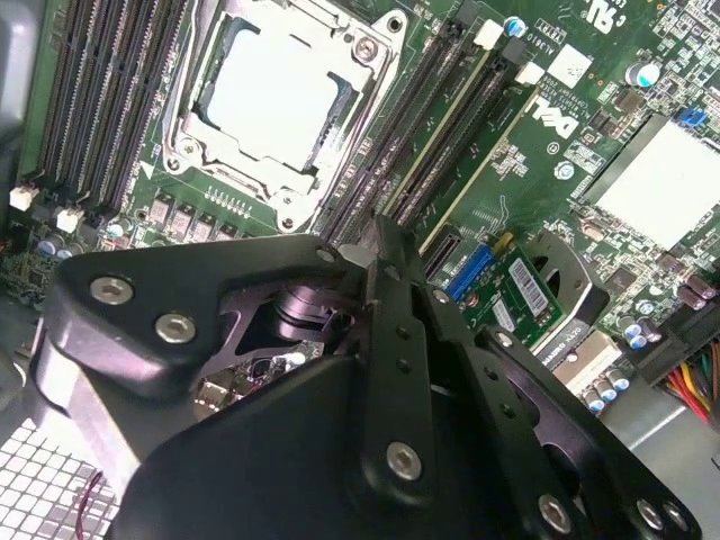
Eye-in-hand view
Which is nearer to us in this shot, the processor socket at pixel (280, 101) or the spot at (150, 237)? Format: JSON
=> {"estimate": "processor socket at pixel (280, 101)"}
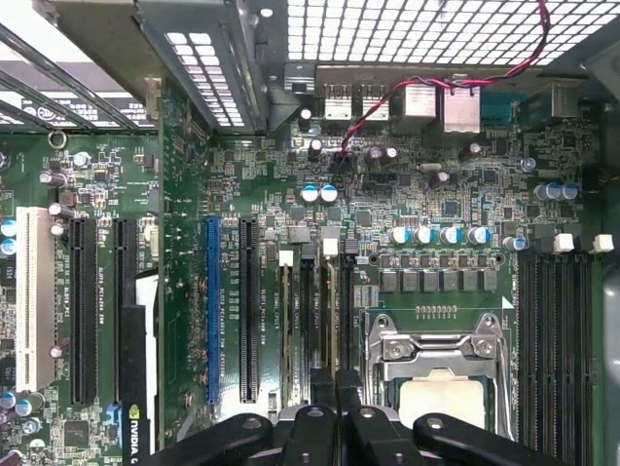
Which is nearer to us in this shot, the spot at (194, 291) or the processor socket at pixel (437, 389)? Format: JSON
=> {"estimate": "spot at (194, 291)"}
